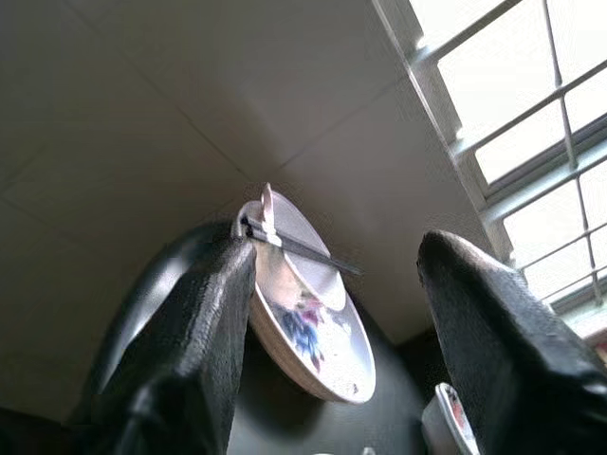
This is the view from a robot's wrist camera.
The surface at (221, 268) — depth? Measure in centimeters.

Approx. 7.9 cm.

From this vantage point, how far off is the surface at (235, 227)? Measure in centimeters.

Approx. 30.1 cm.

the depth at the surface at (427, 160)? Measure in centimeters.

Approx. 53.6 cm.

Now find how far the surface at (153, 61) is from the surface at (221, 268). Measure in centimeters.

Approx. 37.6 cm.

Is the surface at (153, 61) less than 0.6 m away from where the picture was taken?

Yes.

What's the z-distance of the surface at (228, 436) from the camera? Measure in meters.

Approx. 0.074 m.

